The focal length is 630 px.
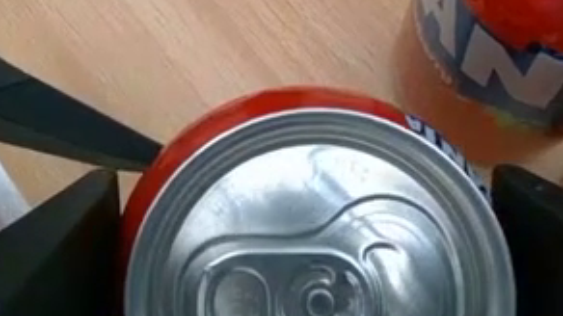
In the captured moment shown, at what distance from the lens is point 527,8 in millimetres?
113

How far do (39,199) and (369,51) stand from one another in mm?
132

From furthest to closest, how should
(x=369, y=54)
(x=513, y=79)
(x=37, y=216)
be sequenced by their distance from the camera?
(x=369, y=54)
(x=513, y=79)
(x=37, y=216)

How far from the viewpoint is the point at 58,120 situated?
13.3cm

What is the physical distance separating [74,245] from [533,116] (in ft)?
0.37

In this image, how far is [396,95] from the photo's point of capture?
225 millimetres

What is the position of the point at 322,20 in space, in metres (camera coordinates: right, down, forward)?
(0.015, -0.052, 0.232)

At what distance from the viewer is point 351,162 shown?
90 mm

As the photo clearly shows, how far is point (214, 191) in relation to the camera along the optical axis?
90 millimetres

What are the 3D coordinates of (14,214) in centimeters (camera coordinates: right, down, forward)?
(-16.3, 3.4, 37.8)

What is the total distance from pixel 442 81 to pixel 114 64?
0.417ft

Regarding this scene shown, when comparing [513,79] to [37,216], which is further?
[513,79]

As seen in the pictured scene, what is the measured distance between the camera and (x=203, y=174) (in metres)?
0.09

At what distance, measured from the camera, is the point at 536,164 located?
0.22 m

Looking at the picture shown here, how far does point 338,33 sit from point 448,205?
0.15m

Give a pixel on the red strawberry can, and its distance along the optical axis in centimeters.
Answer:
(307,280), 8.9 centimeters

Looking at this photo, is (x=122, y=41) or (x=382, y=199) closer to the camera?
(x=382, y=199)

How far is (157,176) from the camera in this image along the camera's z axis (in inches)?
3.64
